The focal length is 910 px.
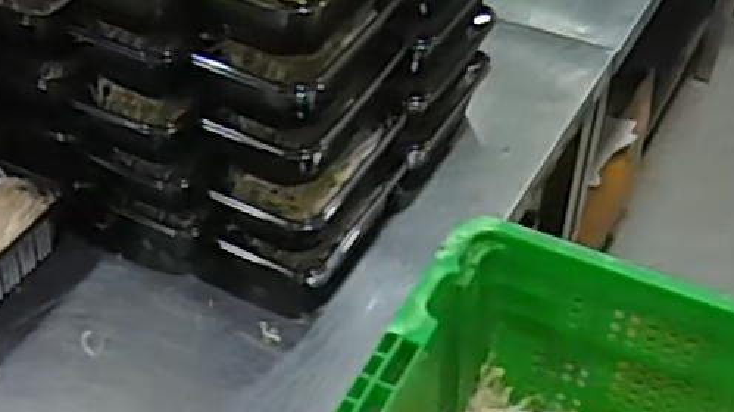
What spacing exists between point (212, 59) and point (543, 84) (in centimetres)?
47.9

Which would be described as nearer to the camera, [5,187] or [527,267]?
[527,267]

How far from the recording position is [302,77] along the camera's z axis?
693 millimetres

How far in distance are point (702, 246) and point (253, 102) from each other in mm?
1732

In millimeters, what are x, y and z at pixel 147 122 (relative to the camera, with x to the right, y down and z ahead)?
(-188, -71, 771)

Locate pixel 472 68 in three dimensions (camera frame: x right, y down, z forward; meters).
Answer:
(0.111, -0.145, 0.972)

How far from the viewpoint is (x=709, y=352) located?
2.494ft

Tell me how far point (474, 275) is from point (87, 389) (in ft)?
1.146

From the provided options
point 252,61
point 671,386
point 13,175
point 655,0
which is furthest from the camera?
point 655,0

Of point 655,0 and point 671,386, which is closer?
point 671,386

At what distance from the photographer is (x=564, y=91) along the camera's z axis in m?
1.050

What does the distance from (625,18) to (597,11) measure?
0.046m

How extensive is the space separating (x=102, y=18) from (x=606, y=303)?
18.94 inches

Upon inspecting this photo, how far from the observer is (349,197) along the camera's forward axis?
834mm

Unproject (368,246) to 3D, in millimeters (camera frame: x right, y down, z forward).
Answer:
(1, 39, 885)

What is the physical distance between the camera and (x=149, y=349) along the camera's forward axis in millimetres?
812

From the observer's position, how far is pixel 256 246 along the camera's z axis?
824mm

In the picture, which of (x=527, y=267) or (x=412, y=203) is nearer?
(x=527, y=267)

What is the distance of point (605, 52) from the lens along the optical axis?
110.2cm

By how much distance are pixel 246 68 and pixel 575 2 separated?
26.94 inches

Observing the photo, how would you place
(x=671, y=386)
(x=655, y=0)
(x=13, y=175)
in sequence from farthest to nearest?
(x=655, y=0) → (x=13, y=175) → (x=671, y=386)

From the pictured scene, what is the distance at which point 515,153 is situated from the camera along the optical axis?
3.220 ft

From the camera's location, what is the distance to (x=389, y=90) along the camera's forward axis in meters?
0.838
